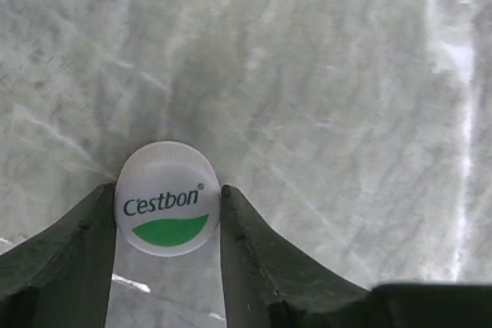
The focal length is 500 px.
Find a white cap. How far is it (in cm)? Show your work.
Position in the image: (167, 186)
Edges: (167, 141), (167, 255)
Size in the image = 255 - 141 = 114 px
Physical size ≈ 3.4 cm
Distance from the camera = focal length × physical size / size in the image = 500 × 3.4 / 114 = 14.9 cm
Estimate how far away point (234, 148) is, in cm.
15.2
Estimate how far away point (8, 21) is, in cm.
13.5
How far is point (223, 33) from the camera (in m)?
0.14
